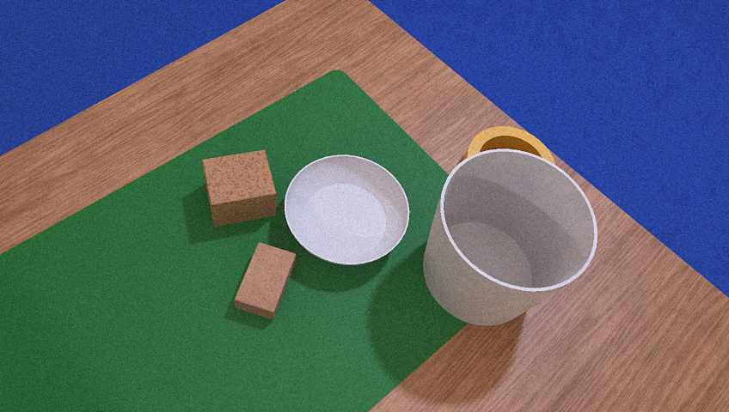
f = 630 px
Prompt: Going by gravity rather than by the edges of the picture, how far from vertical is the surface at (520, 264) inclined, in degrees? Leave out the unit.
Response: 90

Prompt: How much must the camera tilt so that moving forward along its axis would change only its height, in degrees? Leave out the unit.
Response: 31

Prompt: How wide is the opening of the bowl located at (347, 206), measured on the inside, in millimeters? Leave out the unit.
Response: 122

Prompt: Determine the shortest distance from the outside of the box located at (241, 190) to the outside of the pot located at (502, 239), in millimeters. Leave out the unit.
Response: 152

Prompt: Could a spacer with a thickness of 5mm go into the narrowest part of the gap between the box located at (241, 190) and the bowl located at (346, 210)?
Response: yes

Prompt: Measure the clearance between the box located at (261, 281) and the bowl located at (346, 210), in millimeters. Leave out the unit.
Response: 9

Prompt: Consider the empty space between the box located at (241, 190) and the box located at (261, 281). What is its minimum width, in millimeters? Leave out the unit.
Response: 35

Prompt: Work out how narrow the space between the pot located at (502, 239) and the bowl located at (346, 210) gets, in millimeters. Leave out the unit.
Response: 23

